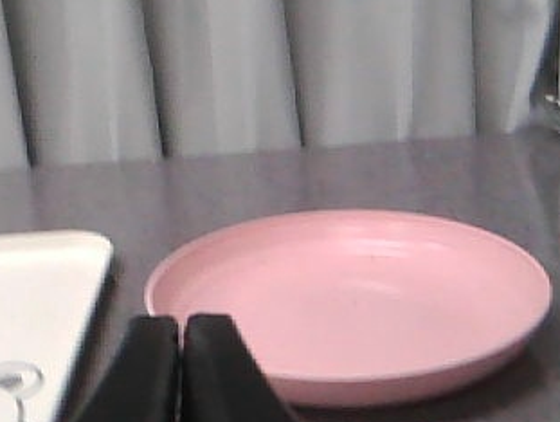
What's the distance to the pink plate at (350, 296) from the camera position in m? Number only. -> 0.50
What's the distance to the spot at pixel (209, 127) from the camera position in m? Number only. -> 0.83
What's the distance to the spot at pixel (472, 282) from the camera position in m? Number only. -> 0.49
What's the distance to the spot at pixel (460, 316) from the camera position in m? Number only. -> 0.46
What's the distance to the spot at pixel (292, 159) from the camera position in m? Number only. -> 0.79
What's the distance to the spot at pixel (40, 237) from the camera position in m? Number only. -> 0.58
